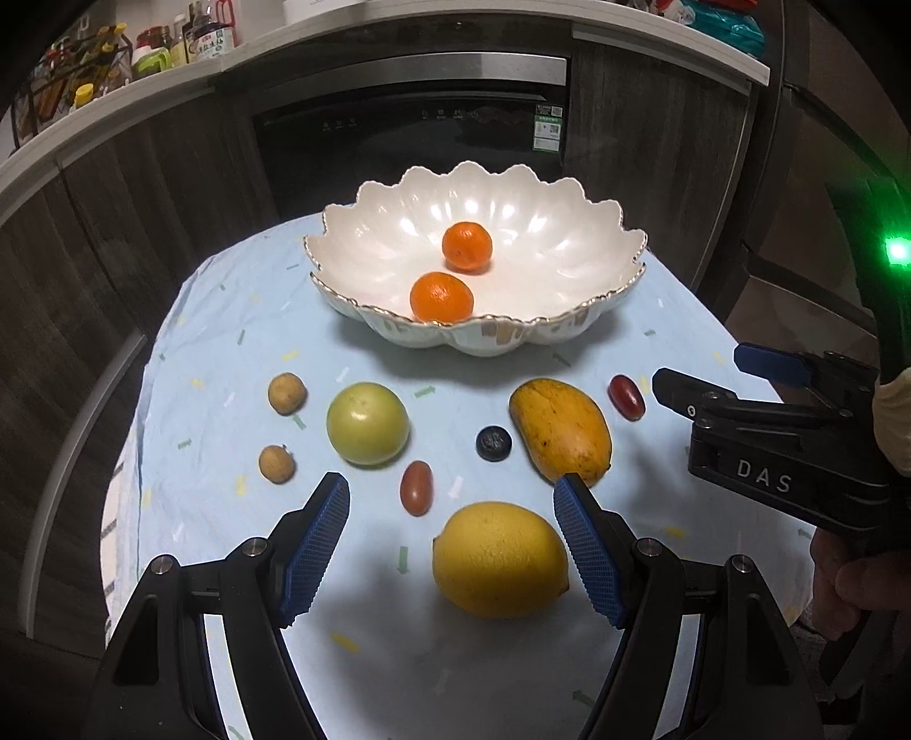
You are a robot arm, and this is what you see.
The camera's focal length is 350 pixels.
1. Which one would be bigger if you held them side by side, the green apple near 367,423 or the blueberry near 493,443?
green apple
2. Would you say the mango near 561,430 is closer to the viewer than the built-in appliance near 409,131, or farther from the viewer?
closer
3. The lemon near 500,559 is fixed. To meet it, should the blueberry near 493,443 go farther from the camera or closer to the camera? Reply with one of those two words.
closer
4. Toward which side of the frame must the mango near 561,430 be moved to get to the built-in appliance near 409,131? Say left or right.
left
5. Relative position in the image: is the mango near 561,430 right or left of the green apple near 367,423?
right
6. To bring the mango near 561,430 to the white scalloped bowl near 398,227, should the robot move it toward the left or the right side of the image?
left
